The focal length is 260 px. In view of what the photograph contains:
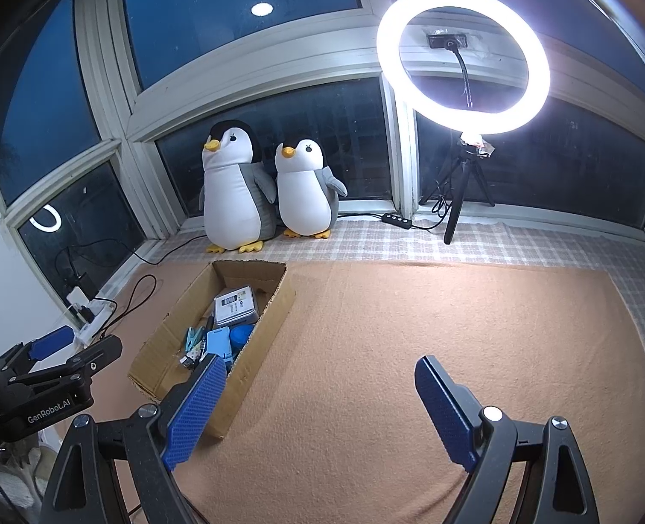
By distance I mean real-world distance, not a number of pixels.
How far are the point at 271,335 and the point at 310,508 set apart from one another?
0.769ft

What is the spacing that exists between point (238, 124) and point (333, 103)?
207 mm

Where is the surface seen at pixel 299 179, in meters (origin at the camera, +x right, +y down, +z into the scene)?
(-0.043, -0.161, 0.496)

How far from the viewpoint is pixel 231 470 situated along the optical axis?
0.719 feet

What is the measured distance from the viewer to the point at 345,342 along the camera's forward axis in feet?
1.131

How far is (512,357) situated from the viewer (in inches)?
10.41

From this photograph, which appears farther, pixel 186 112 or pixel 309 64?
pixel 186 112

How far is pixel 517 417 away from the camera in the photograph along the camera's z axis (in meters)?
0.202

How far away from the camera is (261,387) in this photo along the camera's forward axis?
1.013ft

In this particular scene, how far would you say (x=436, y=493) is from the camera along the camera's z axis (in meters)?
0.166

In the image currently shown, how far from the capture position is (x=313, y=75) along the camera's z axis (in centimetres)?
41.5

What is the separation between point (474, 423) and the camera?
0.059 metres

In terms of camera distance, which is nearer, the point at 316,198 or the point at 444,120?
the point at 444,120

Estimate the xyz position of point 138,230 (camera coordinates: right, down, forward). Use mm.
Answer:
(-595, -117, 703)

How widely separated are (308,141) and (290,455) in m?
0.507

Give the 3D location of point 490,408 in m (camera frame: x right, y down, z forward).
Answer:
(0.056, 0.047, 0.064)

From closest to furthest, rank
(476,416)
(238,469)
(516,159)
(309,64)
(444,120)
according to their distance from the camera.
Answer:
(476,416) < (238,469) < (444,120) < (309,64) < (516,159)

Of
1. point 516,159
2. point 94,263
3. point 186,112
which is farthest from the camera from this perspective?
point 94,263

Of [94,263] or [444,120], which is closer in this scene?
[444,120]

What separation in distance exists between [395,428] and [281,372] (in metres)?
0.163

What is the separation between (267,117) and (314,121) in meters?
0.113

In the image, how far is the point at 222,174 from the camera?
1.680ft

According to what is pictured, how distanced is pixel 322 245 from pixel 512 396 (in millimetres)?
436
